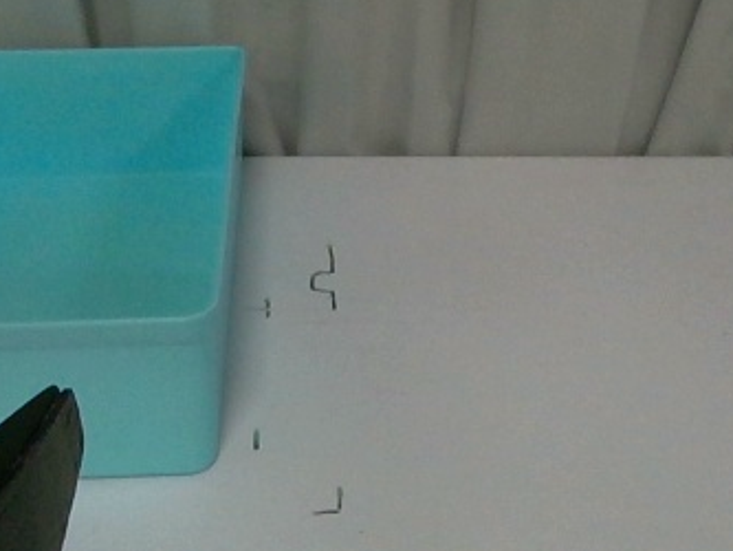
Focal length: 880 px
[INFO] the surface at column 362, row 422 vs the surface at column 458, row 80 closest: the surface at column 362, row 422
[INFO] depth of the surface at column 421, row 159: 69 centimetres
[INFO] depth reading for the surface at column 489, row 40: 60 centimetres
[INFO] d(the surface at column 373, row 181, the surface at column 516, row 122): 11 centimetres
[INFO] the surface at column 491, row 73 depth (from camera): 61 centimetres
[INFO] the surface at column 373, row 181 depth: 66 centimetres
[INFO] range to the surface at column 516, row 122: 63 centimetres
